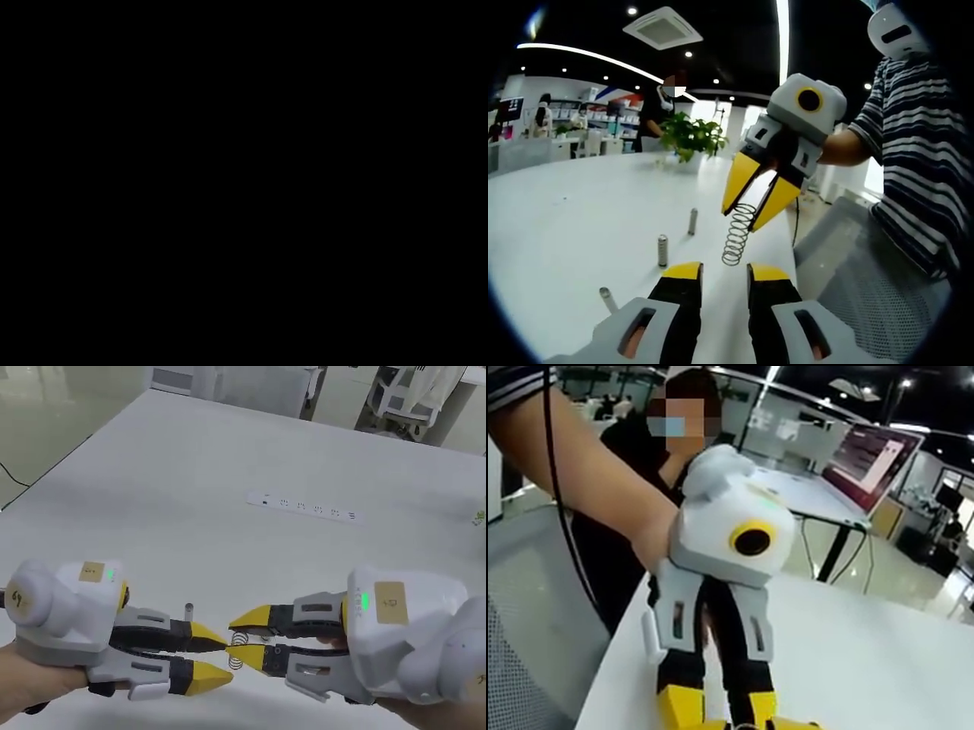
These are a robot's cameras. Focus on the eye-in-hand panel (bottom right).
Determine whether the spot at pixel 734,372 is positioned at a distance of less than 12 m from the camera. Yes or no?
yes
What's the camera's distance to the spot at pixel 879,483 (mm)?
~593 mm
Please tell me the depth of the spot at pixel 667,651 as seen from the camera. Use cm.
~15.3 cm
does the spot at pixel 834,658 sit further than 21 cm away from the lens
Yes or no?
yes
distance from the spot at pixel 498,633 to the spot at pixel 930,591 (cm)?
~458.5 cm
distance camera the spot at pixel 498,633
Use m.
~0.175 m
